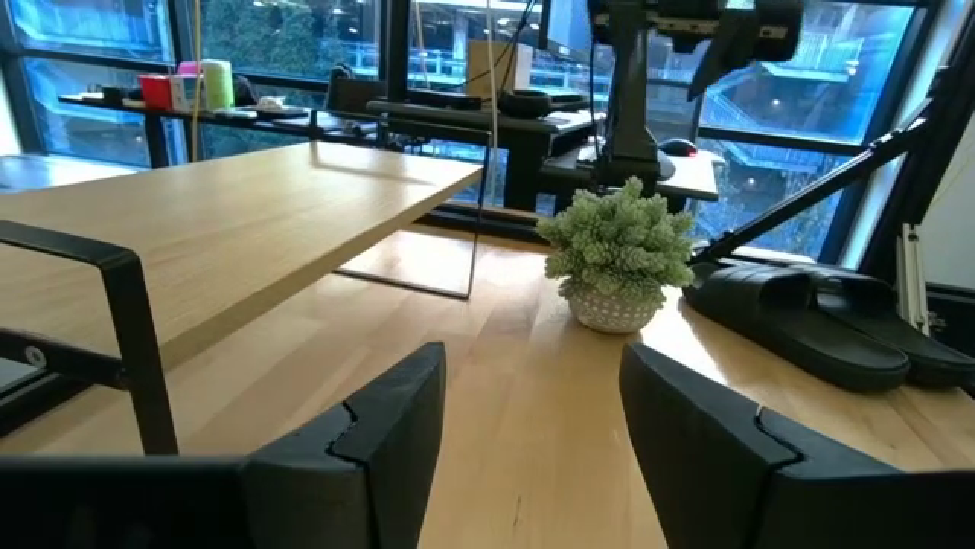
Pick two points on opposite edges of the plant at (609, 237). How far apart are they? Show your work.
Actual size: about 13.3 cm
Endpoints: (575, 194), (662, 304)
Size in the image = sqrt((662 - 575)^2 + (304 - 194)^2) = 140 px
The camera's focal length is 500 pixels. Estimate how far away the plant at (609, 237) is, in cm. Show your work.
Depth = focal length * actual size / size in the image = 500 * 13.3 / 140 = 47.5 cm
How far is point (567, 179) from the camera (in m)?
1.124
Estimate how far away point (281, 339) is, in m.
0.431
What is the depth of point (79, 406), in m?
0.330
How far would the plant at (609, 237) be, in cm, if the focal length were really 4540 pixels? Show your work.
Depth = focal length * actual size / size in the image = 4540 * 13.3 / 140 = 431.3 cm
